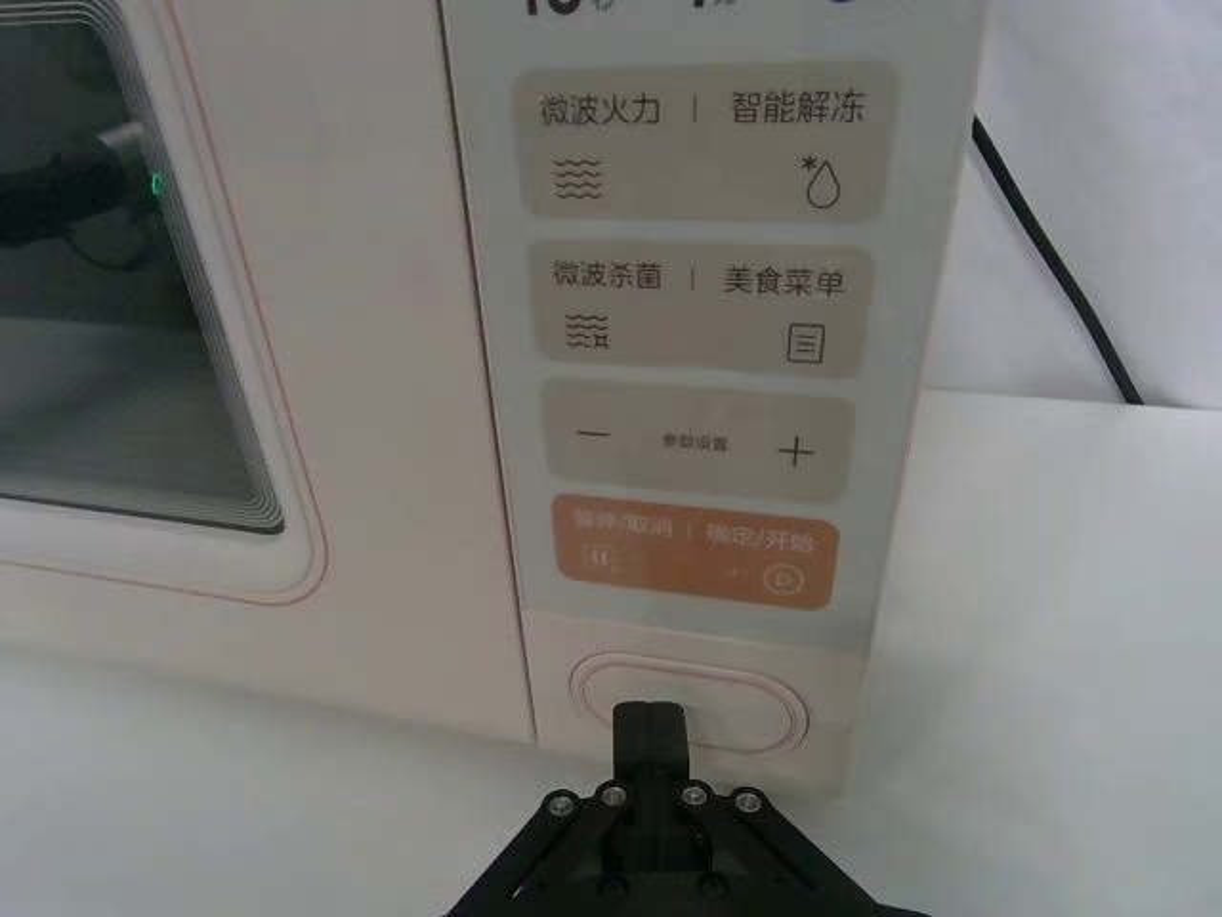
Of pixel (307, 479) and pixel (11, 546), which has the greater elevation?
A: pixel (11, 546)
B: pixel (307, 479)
B: pixel (307, 479)
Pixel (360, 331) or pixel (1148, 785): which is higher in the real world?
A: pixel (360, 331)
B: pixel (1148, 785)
A: pixel (360, 331)
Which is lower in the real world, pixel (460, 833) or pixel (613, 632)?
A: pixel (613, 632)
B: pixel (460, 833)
B: pixel (460, 833)
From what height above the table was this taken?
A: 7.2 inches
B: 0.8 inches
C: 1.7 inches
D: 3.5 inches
A: 7.2 inches
